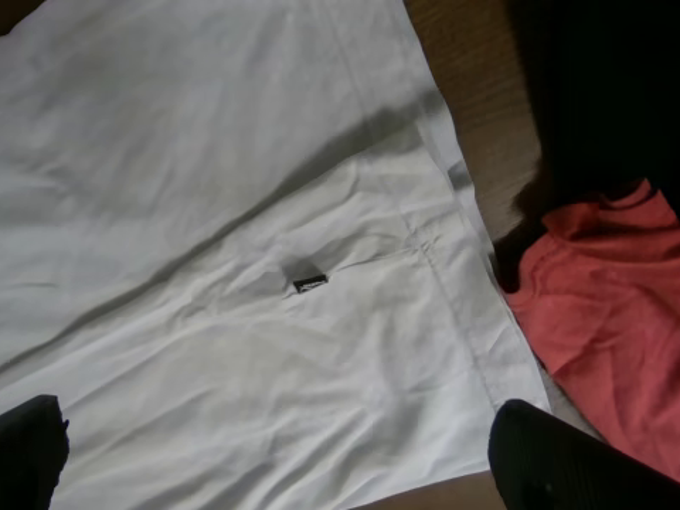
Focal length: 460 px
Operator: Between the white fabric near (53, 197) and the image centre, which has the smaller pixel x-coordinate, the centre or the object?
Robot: The object
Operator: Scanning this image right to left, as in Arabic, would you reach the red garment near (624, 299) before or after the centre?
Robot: Before
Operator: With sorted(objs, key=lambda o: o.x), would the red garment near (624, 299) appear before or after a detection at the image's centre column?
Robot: After
